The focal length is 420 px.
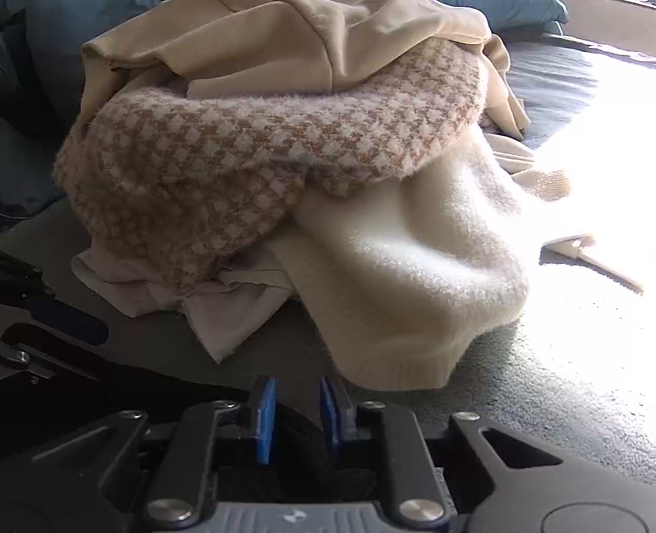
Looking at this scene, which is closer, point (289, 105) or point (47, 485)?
point (47, 485)

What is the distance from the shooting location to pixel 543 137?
15.18 inches

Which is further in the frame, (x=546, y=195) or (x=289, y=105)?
(x=546, y=195)

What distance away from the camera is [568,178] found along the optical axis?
11.07 inches

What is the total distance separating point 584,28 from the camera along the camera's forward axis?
1.258 meters

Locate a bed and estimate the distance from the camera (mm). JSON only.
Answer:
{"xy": [571, 418], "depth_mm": 164}

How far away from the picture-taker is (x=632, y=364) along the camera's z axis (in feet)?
0.578

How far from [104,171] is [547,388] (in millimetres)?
267

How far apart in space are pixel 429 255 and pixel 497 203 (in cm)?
7.7

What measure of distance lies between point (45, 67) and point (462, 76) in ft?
1.717

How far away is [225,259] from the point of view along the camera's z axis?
0.875 ft

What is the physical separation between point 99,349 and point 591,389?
0.294 metres

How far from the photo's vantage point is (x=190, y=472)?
62mm

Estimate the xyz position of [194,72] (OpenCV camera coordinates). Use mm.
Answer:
(-78, -118, 230)

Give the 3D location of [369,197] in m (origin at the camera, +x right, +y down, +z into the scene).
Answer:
(0.024, -0.040, 0.246)

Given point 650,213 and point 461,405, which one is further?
point 650,213

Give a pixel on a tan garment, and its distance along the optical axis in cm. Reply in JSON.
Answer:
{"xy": [287, 17], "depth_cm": 23.3}

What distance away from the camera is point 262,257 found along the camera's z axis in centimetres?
25.3

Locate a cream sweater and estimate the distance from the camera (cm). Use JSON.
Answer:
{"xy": [429, 275], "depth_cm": 19.5}

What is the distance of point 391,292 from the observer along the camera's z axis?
19.9 cm
